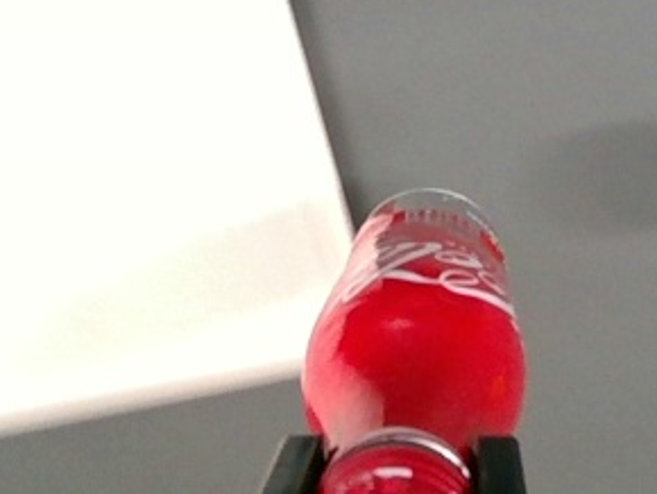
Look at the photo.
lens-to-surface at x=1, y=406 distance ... 0.489 meters
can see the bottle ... yes
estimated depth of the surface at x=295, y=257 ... 0.440 meters
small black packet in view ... no
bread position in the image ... not in this picture
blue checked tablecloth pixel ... not found
